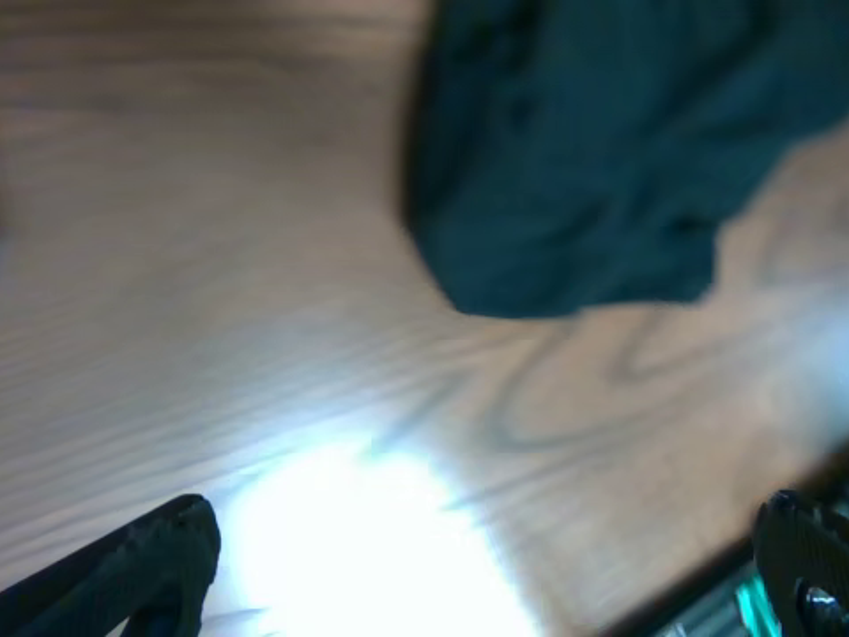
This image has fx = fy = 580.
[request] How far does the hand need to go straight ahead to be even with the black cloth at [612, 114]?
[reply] 29.5 cm
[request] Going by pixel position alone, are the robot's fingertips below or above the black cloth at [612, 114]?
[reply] below
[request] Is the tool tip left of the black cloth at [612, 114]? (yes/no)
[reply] yes
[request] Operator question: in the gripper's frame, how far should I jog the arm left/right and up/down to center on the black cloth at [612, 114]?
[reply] 7.5 cm right, then 3.1 cm up
